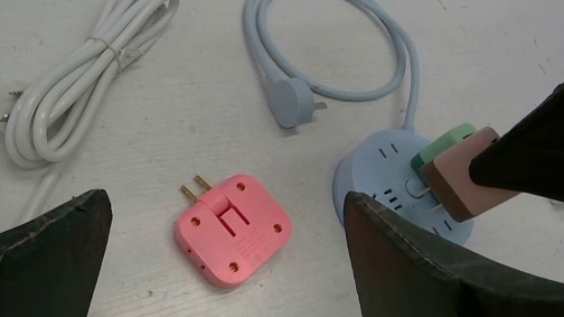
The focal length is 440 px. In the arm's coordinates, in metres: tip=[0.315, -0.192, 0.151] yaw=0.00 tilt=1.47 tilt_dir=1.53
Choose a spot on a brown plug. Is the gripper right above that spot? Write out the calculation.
Brown plug: pixel (460, 171)
Spot straight below the gripper: (162, 300)
Gap right in the picture ≈ 0.153 m
Gap up in the picture ≈ 0.062 m
Picture right, in the arm's axes = (cos(yaw), sin(yaw)) = (cos(0.00), sin(0.00)) = (1.000, 0.000)
Picture up, in the arm's axes = (-sin(yaw), cos(yaw)) = (0.000, 1.000)
Move = gap right · picture right + gap up · picture up = 0.153 · (1.000, 0.000) + 0.062 · (0.000, 1.000) = (0.153, 0.062) m
New position = tip + move = (0.315, -0.192) + (0.153, 0.062) = (0.468, -0.130) m
Length of the move = √(0.153² + 0.062²) = 0.165 m
Lined up (within 0.02 m)? 0.165 ≥ 0.02, so no
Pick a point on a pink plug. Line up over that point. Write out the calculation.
Pink plug: pixel (231, 230)
Spot straight below the gripper: (162, 300)
Gap right in the picture ≈ 0.036 m
Gap up in the picture ≈ 0.042 m
Picture right, in the arm's axes = (cos(yaw), sin(yaw)) = (cos(0.00), sin(0.00)) = (1.000, 0.000)
Picture up, in the arm's axes = (-sin(yaw), cos(yaw)) = (0.000, 1.000)
Move = gap right · picture right + gap up · picture up = 0.036 · (1.000, 0.000) + 0.042 · (0.000, 1.000) = (0.036, 0.042) m
New position = tip + move = (0.315, -0.192) + (0.036, 0.042) = (0.351, -0.150) m
Length of the move = √(0.036² + 0.042²) = 0.055 m
Lined up already (within 0.02 m)? 0.055 ≥ 0.02, so no
